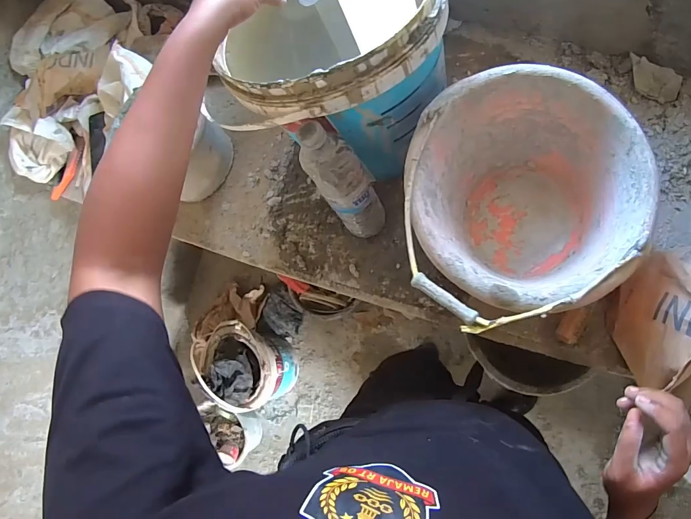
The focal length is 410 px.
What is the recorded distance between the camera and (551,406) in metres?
1.302

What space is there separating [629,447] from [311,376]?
1.400 m

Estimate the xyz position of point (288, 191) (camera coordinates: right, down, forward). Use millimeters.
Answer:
(-102, -119, 706)

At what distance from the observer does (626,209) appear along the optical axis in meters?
0.388

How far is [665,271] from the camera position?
0.404 m

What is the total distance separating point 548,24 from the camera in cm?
56.6

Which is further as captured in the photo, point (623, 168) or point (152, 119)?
point (623, 168)

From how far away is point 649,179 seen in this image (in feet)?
1.140

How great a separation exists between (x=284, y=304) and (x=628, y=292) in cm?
127.9

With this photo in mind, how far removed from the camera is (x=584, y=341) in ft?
1.661

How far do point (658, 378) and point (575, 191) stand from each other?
0.297 meters

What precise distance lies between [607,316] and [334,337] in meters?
1.177

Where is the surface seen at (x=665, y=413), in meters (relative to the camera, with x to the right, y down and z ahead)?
(0.242, 0.118, 0.222)

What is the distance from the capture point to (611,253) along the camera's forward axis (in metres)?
0.380

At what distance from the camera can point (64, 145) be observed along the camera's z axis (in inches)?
34.34

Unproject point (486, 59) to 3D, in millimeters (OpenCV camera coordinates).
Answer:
(248, -365, 641)

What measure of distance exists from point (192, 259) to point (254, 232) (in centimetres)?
116.4

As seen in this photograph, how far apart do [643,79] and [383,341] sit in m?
1.255

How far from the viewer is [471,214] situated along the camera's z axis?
592 millimetres
